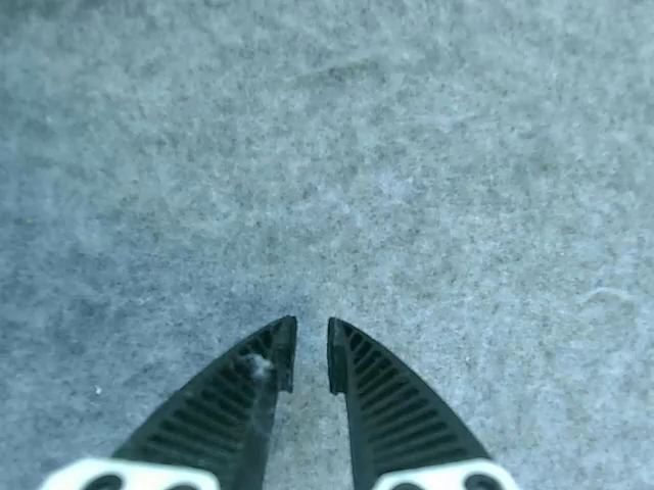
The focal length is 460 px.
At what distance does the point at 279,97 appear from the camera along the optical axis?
16.5 centimetres

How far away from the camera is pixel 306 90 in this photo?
168 mm
